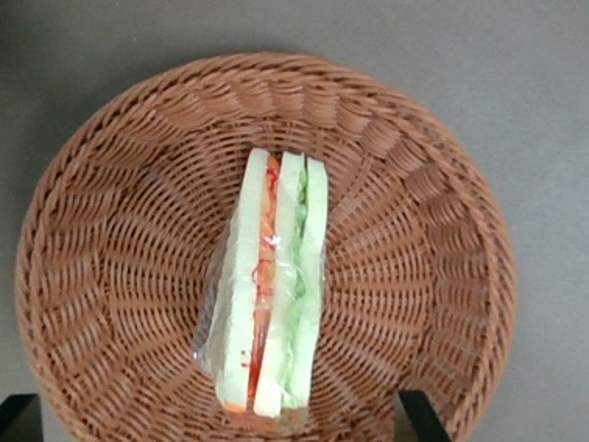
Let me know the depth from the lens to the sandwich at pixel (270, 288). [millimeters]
313 millimeters

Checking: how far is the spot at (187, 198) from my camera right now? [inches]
15.1 inches

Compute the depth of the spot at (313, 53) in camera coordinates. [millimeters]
375 millimeters

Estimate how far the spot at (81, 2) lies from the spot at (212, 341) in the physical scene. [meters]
0.227 meters

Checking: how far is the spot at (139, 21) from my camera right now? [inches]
14.8 inches

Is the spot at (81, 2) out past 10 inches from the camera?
yes

